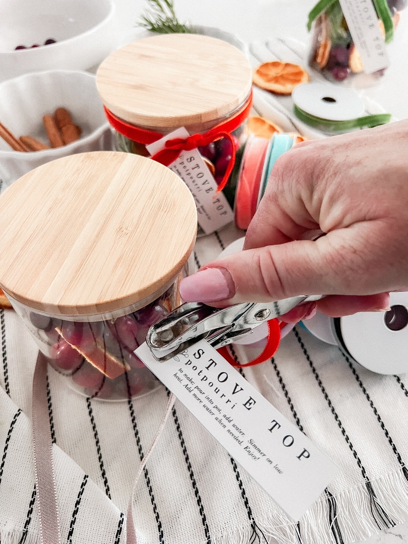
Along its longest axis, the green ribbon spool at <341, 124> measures 0.071 metres.
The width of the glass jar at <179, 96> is 0.093 metres.
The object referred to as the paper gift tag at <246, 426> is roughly 0.094 metres long.
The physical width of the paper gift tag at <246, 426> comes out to 0.026 metres.
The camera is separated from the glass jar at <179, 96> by 0.323 metres.
